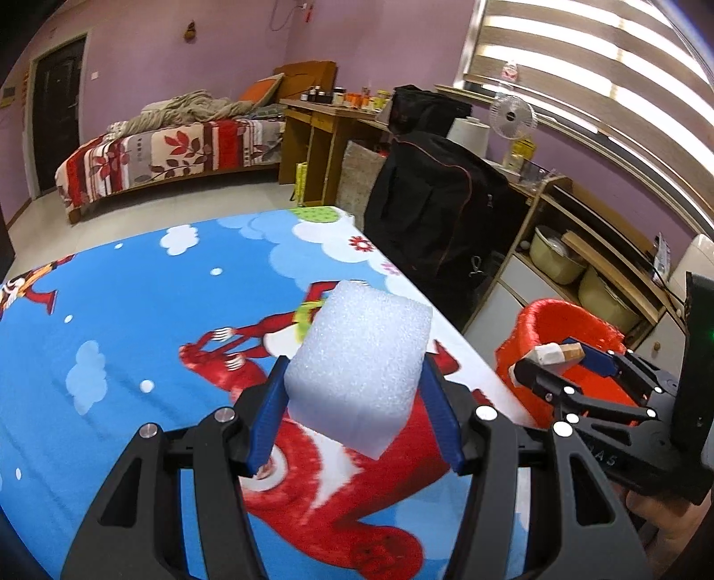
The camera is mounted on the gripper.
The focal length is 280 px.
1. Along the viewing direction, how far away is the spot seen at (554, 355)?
It's about 152 mm away.
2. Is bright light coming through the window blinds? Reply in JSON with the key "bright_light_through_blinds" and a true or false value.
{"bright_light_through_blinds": true}
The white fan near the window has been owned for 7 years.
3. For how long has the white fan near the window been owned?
The white fan has been owned for 7 years.
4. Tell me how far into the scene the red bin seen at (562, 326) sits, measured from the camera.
The depth is 342 mm.
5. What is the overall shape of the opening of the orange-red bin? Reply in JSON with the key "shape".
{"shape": "round"}
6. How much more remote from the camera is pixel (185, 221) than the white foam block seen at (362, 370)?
Depth difference is 1355 mm.
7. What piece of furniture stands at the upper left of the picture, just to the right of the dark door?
It is a bed with a striped, patterned cover.
